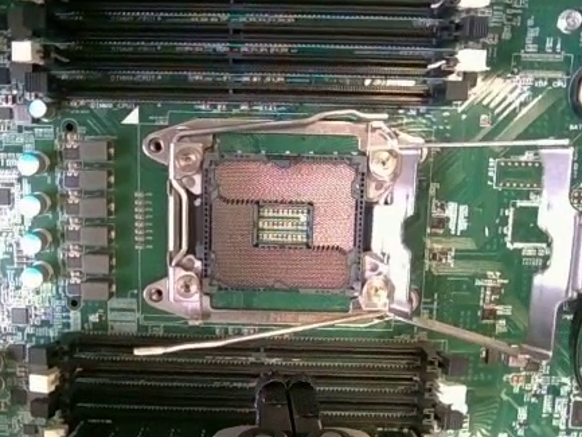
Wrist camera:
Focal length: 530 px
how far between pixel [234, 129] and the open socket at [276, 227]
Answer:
approx. 39 millimeters
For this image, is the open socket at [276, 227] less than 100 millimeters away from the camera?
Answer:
nope
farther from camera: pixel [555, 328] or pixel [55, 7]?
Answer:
pixel [55, 7]
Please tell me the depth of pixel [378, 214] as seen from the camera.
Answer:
approx. 194 millimeters
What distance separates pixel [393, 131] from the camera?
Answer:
approx. 192 millimeters
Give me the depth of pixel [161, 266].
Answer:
approx. 196 millimeters
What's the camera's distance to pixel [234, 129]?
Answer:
approx. 190 millimeters
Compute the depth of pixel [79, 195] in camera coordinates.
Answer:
approx. 188 millimeters
